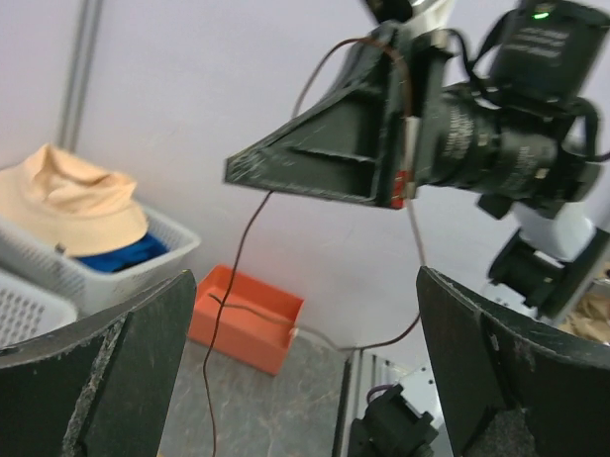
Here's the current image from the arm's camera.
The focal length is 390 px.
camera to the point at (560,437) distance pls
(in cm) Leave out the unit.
6.5
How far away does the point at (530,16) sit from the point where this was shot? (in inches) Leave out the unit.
8.9
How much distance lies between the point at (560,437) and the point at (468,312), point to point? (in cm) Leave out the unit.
3.8
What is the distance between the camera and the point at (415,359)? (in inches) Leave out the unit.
32.0
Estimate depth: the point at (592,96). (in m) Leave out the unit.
0.625
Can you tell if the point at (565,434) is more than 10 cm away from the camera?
No
